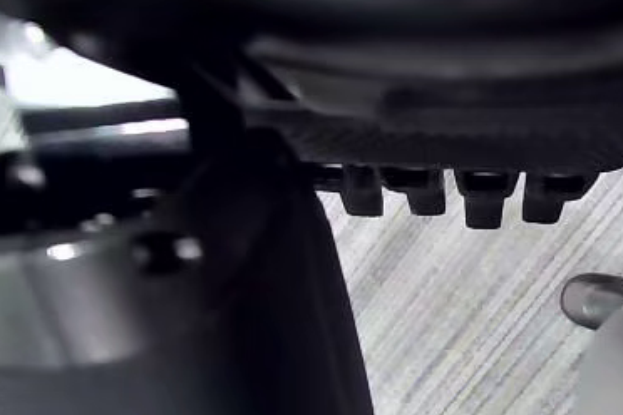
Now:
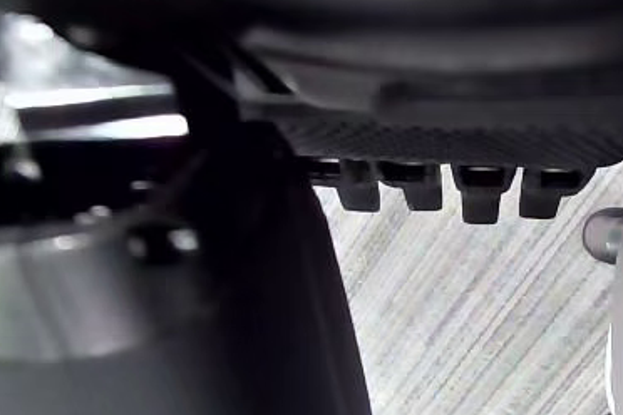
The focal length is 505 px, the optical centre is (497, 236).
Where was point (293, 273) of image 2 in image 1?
on the gripper
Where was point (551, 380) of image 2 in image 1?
out of view
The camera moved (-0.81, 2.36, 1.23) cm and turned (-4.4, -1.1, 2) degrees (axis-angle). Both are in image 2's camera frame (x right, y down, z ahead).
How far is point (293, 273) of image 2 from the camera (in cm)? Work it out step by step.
Same point in image 1: it moves with the camera, so can't triangulate
Estimated depth ≈ 6.3 cm
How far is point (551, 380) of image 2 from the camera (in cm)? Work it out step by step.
Same point in image 1: out of view, so can't triangulate
Estimated depth ≈ 57.2 cm
